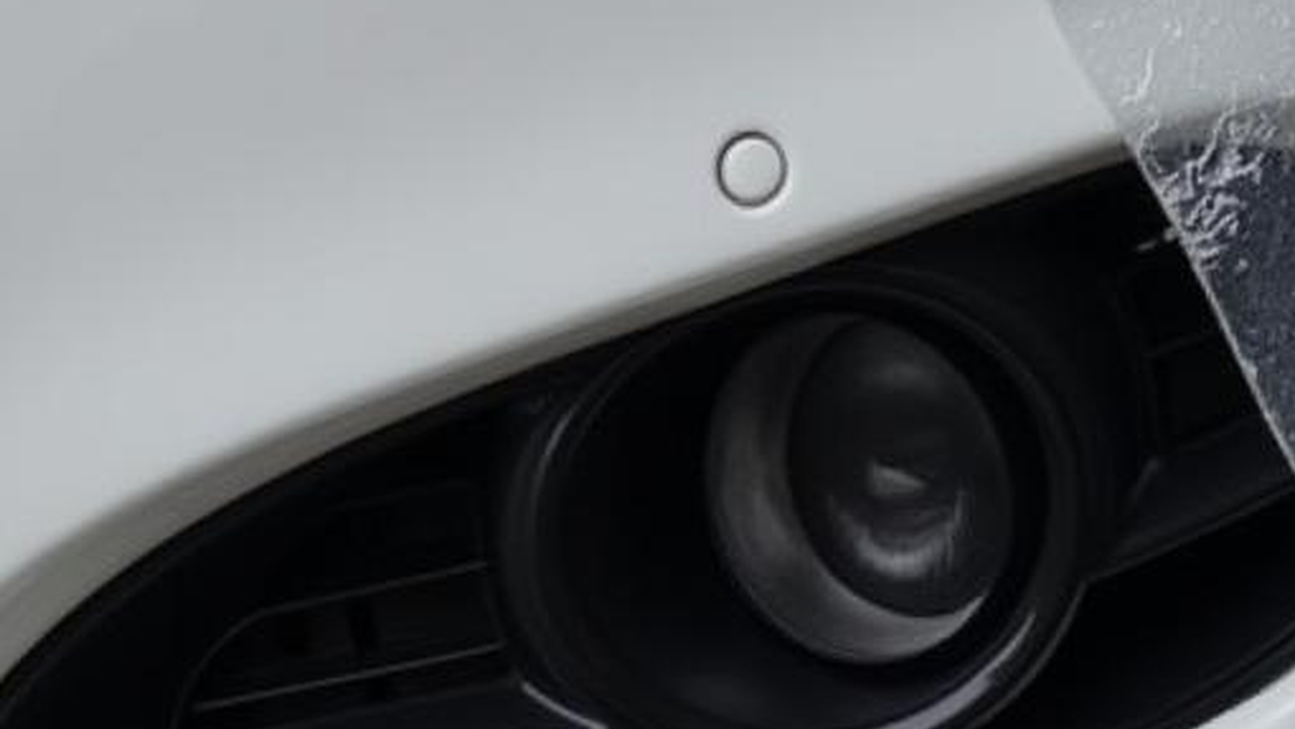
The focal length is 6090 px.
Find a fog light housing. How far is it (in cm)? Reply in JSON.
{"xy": [806, 527], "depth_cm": 180.3}
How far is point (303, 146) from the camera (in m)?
1.665
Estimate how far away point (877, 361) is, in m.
1.790
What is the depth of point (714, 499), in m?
1.793
